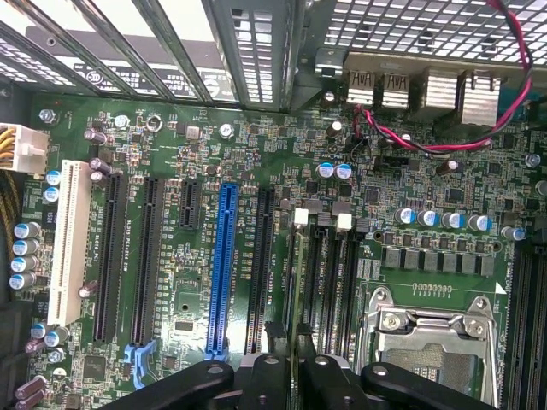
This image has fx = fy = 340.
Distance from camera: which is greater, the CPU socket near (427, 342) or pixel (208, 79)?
CPU socket near (427, 342)
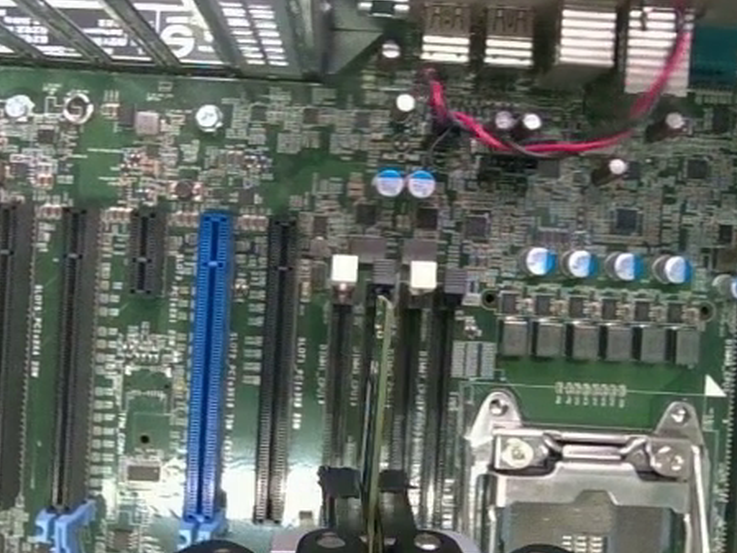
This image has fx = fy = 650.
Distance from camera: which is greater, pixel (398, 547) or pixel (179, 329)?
pixel (179, 329)
